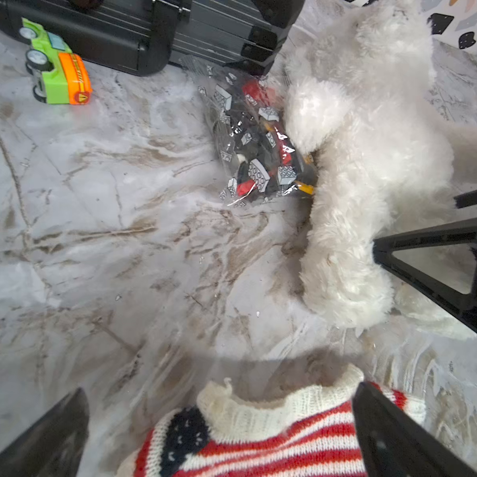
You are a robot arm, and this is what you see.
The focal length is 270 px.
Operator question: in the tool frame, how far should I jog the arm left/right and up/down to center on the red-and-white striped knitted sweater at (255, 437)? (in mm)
Right by 21 mm, down by 62 mm.
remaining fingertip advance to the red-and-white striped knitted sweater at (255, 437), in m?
About 0.026 m.
